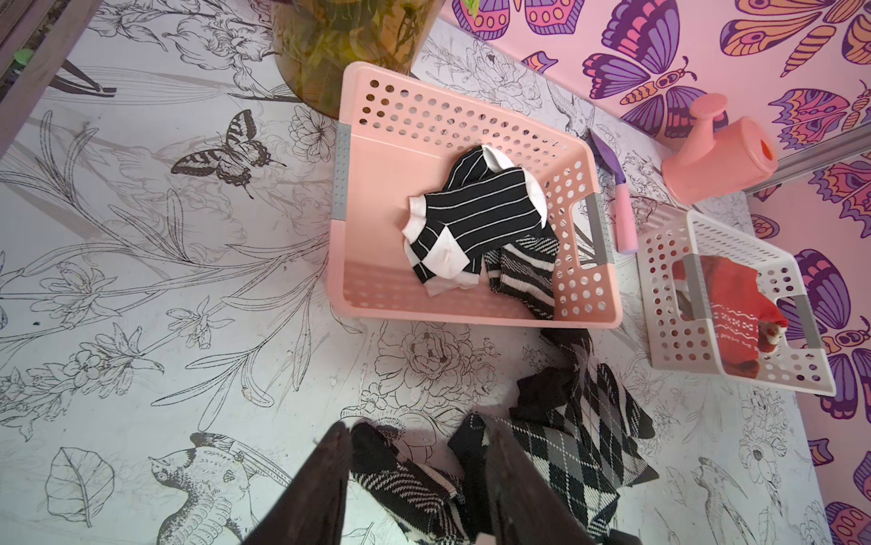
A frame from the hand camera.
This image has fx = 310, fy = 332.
(1) Advance the TCP 8 inches along its approach direction: would it remain short of the pink basket @ [409, 126]?
Solution: yes
(2) What would it take, sideways and vertically, for the arm to point at the pink basket @ [409, 126] in inches? Use a full sentence.
Solution: The end effector points straight at the pink basket @ [409, 126] after shifting 0.5 inches left and 2.6 inches up.
